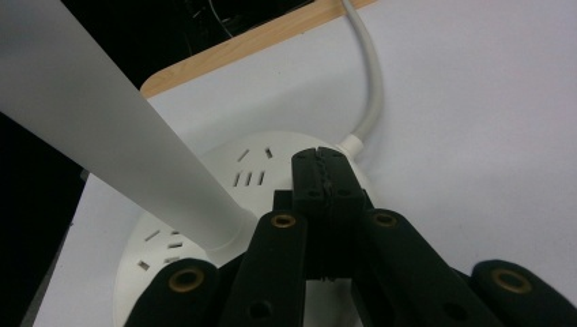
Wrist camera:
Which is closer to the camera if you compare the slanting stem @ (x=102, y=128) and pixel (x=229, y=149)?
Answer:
The slanting stem @ (x=102, y=128), I think.
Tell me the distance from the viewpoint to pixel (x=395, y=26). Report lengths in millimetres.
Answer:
223mm.
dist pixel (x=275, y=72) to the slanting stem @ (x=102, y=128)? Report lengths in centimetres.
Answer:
They're about 18.7cm apart.
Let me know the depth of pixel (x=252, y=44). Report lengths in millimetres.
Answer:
318mm, roughly.
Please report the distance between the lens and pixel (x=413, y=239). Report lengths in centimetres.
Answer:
I'd say 6.4cm.
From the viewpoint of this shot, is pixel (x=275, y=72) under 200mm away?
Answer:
no
